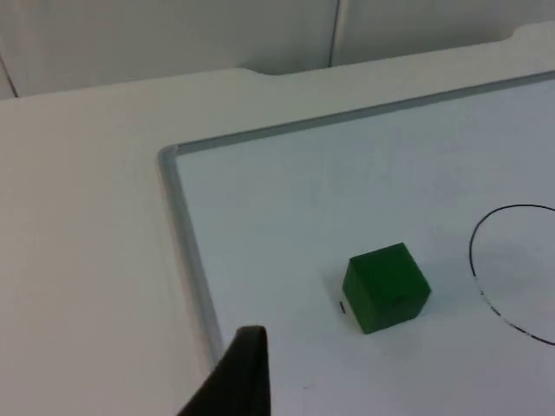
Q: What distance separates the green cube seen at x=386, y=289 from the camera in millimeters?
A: 406 millimetres
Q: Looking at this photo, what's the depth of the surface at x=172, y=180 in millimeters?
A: 538 millimetres
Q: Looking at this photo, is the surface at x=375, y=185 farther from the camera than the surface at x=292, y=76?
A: nope
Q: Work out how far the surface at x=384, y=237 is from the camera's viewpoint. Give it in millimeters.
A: 503 millimetres
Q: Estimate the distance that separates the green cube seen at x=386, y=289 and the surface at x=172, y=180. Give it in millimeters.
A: 249 millimetres
